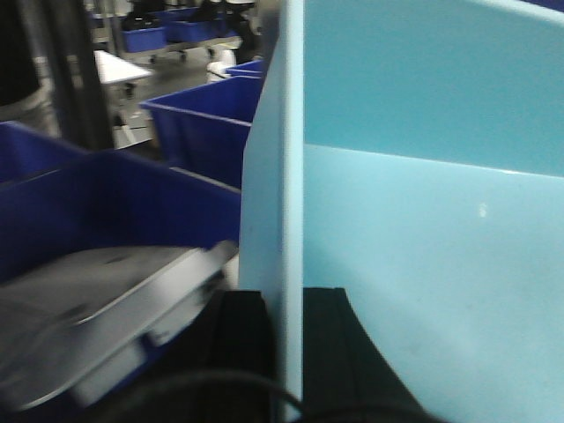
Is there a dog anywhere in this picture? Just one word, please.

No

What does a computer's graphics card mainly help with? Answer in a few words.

Rendering images and video

Between point (510,83) and the blue bin seen at (423,221), what's the distance? Measure in cm. Roughly is fine.

8 centimeters

Guess how far the blue bin seen at (423,221) is from the lens. Measure in cm. Roughly is fine.

21 centimeters

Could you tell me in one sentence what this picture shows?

A smooth light-blue object fills the right side up close, with dark gripper parts at the bottom and blurry dark blue bins behind it on the left.

Estimate the distance between the camera and point (398,402). Measure in cm. Roughly is fine.

7 centimeters

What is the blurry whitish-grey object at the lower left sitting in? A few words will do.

A dark blue bin

